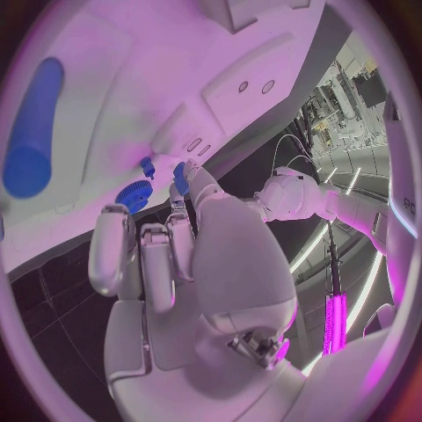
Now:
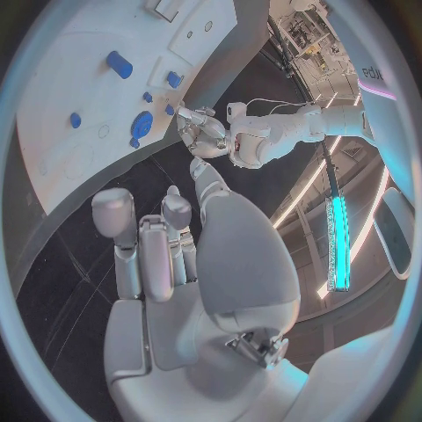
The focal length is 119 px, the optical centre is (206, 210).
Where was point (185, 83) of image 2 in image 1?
[208, 154]
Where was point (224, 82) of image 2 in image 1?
[245, 153]
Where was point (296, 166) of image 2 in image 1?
[295, 245]
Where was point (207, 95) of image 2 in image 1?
[225, 164]
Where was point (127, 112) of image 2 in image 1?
[108, 183]
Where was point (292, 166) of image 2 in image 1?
[291, 245]
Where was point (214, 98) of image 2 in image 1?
[230, 166]
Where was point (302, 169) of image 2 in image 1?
[300, 248]
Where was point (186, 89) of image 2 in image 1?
[206, 158]
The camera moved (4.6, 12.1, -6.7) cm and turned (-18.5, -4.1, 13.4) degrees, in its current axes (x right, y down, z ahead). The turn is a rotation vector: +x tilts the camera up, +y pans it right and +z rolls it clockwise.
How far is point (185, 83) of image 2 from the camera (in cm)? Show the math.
Match in image 1: (208, 154)
Lens distortion: too large to triangulate
Depth ≈ 24.9 cm
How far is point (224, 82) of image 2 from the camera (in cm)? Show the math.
Match in image 1: (245, 153)
Lens distortion: too large to triangulate
Depth ≈ 44.2 cm
